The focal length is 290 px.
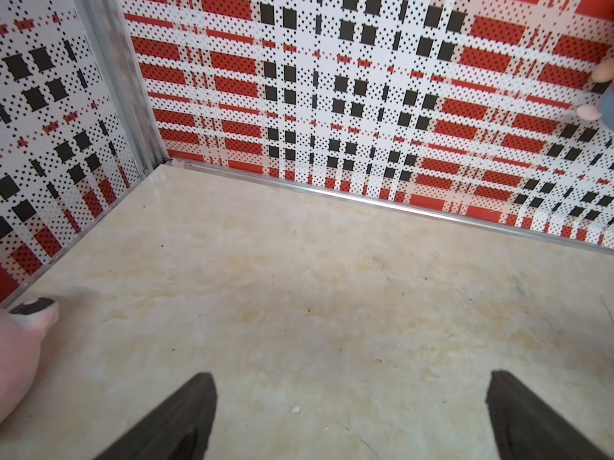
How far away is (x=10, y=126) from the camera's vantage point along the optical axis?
38.5cm

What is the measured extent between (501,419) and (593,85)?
50.1 cm

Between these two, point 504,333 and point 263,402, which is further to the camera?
point 504,333

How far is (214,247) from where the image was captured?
0.430 metres

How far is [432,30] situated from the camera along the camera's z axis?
0.361 m

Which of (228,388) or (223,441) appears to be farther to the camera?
(228,388)

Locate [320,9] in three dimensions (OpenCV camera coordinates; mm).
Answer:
(20, -278, 380)

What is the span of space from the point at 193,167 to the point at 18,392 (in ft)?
1.255

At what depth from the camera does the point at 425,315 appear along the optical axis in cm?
36.1

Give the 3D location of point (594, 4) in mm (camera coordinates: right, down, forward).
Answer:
(349, -258, 293)

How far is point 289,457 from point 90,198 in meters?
0.467

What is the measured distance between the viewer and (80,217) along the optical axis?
0.499 m

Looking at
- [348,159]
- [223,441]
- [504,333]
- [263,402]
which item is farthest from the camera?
[348,159]

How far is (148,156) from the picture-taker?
0.558m

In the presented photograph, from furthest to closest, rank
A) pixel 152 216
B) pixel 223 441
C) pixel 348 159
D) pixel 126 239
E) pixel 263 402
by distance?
pixel 348 159 > pixel 152 216 > pixel 126 239 > pixel 263 402 > pixel 223 441

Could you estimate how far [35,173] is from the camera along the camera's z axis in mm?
421

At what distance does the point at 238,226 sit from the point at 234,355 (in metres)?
0.188

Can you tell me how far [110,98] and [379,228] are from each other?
1.538ft

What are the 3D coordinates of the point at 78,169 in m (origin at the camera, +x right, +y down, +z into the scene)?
(-0.330, -0.085, 0.477)

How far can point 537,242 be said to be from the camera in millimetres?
460

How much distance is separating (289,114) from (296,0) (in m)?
0.154

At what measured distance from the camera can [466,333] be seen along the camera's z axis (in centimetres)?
34.4

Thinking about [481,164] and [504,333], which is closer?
[504,333]
